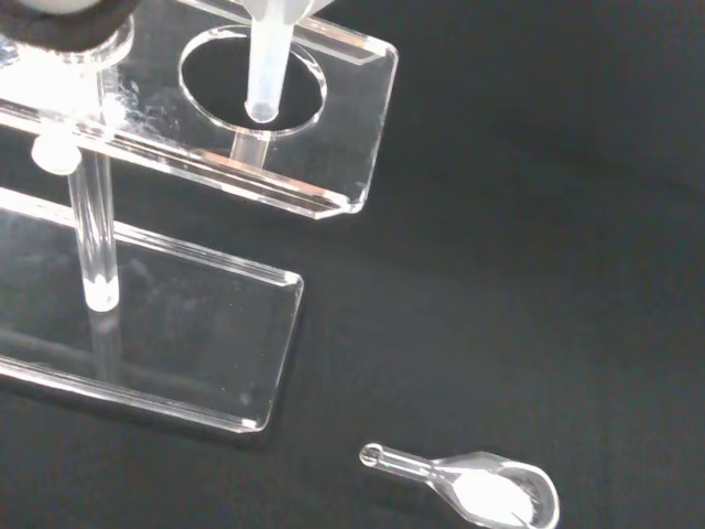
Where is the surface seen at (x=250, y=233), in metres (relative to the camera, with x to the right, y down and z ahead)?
(-0.063, -0.020, 0.404)

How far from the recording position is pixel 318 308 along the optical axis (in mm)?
390

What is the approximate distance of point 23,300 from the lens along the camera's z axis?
1.135 ft

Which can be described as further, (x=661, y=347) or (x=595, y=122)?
(x=595, y=122)

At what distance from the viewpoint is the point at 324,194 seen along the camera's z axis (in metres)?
0.196

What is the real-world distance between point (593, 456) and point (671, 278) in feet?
0.516

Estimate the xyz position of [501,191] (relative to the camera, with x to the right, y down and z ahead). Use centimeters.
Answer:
(10.3, -5.3, 47.5)

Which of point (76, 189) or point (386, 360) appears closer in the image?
point (76, 189)

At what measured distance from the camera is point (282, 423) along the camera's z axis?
13.74 inches

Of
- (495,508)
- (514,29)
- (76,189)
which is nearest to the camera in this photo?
(76,189)

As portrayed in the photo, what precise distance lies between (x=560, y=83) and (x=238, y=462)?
15.75 inches

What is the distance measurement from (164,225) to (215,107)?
0.664 feet

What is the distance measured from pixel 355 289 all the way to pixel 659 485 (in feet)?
0.678

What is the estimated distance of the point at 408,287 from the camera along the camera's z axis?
41.3 cm

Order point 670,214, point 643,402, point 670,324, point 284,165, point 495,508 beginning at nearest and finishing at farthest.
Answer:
point 284,165, point 495,508, point 643,402, point 670,324, point 670,214

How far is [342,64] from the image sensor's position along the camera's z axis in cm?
21.2

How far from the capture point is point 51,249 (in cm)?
36.4

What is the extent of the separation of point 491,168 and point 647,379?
0.175 metres

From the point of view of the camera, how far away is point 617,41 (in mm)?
606

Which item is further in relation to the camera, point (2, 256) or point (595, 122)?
point (595, 122)

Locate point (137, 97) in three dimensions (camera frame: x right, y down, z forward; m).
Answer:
(-0.064, -0.050, 0.200)

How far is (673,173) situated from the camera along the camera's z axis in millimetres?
532

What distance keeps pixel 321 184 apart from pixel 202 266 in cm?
20.3
